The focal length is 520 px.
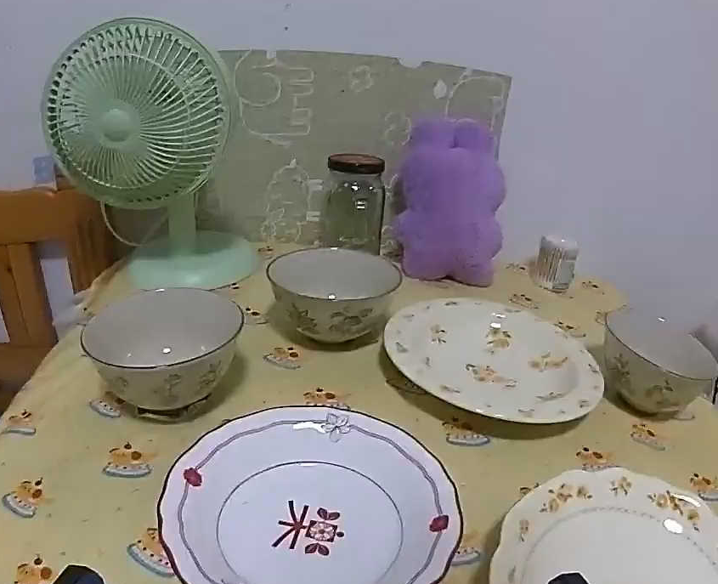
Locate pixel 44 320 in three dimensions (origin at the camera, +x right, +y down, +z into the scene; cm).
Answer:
(-51.8, 2.1, 75.8)

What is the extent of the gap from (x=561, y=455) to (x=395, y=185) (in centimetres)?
45.2

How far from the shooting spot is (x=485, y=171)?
0.64 meters

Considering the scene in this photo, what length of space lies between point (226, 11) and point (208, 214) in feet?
0.97

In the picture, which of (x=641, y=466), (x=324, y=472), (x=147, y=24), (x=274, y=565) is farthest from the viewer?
(x=147, y=24)

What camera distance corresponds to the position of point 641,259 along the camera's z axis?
0.77m

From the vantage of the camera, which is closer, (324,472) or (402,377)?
(324,472)

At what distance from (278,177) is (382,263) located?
0.896 feet

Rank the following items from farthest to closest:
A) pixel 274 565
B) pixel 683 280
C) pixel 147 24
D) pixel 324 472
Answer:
pixel 683 280 → pixel 147 24 → pixel 324 472 → pixel 274 565

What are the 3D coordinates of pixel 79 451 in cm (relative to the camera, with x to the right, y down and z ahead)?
(-20.6, 10.9, 33.2)

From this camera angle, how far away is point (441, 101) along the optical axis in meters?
0.68

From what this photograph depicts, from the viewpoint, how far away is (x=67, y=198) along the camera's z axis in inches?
26.16

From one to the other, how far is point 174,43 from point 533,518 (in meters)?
0.49

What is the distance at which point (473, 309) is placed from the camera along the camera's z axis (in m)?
0.53

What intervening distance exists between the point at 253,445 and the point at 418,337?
20.4 cm

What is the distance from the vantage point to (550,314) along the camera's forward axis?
24.05 inches

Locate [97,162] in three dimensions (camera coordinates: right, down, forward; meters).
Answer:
(-0.261, -0.146, 0.481)

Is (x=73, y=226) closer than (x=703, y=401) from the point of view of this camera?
No

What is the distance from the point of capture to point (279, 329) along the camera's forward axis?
0.52 m

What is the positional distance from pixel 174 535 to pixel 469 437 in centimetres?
23.7

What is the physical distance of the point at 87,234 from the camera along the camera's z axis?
27.27 inches

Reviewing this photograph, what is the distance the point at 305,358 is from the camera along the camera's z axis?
47.4 cm

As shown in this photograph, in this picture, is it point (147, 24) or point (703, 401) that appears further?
point (703, 401)
